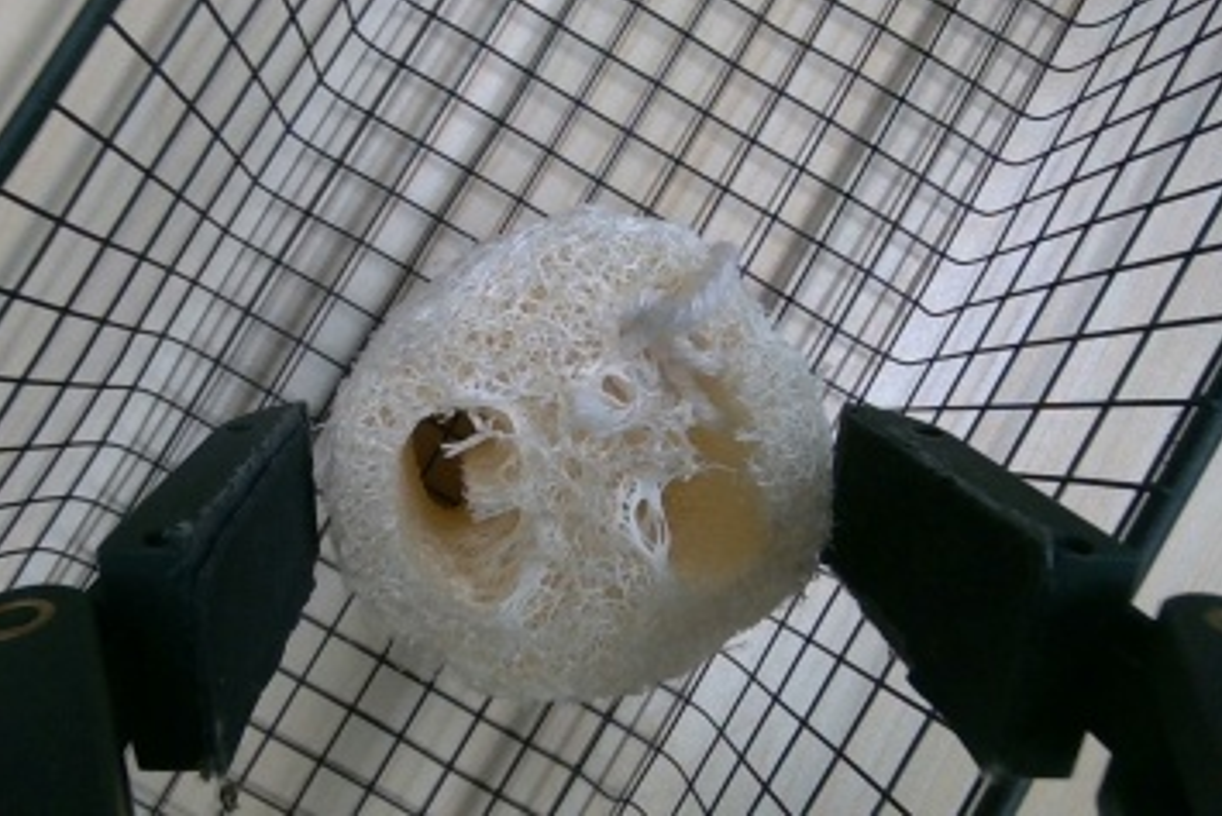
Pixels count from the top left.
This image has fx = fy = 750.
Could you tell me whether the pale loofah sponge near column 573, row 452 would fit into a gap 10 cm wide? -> yes
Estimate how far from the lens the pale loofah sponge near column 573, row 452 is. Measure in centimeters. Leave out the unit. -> 8.5
